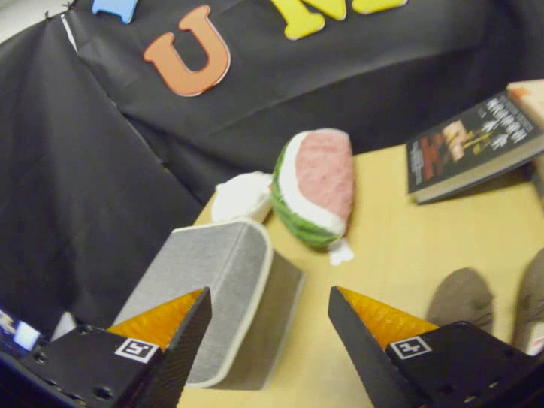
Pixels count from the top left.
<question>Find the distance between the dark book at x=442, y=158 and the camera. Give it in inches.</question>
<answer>roughly 13.8 in</answer>
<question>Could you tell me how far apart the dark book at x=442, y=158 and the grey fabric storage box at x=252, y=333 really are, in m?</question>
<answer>roughly 0.427 m</answer>
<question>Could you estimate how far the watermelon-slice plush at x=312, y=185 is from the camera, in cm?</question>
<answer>roughly 39.0 cm</answer>
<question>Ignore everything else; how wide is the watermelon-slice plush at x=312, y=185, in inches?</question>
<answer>roughly 5.5 in</answer>
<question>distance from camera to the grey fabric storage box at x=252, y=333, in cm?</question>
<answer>roughly 24.0 cm</answer>
